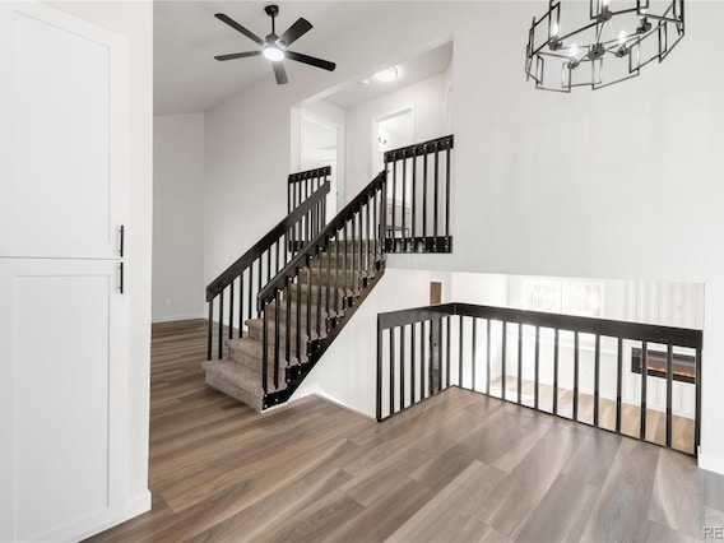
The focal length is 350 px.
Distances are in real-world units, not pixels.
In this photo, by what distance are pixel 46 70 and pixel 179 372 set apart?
118 inches

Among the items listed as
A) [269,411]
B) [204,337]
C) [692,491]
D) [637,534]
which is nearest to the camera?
[637,534]

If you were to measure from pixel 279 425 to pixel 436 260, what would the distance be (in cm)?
207

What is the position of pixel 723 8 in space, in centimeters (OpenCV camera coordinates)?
(214, -156, 199)

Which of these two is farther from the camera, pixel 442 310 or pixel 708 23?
pixel 442 310

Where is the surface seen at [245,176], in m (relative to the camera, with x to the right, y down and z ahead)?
(-1.99, -1.64, 6.16)

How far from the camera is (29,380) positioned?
144 centimetres

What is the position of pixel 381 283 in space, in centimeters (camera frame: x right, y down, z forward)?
(26, 15, 447)

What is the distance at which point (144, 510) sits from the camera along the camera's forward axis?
1.74m

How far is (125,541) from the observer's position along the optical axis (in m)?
1.57

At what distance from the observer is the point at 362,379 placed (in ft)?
16.7

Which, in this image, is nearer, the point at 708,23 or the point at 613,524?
the point at 613,524

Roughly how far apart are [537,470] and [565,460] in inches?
9.6

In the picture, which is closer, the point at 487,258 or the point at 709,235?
the point at 709,235

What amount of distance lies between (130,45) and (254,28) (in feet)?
10.7

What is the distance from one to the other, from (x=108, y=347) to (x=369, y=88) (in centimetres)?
539

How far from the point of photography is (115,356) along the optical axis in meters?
1.64

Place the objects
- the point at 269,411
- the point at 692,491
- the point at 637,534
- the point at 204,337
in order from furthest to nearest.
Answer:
the point at 204,337 → the point at 269,411 → the point at 692,491 → the point at 637,534

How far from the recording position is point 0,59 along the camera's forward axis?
1348mm

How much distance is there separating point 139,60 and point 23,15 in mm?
389

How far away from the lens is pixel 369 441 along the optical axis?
2.33 metres

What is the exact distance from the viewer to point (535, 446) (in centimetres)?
225

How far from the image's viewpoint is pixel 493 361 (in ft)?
19.9
